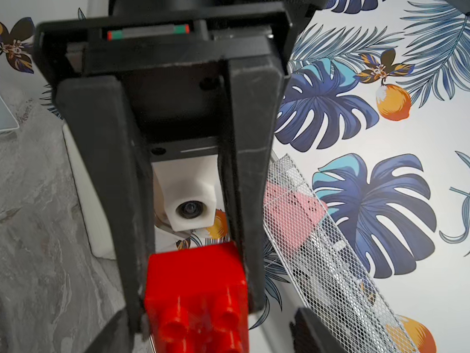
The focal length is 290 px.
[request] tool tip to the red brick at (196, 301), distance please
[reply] 0.4 in.
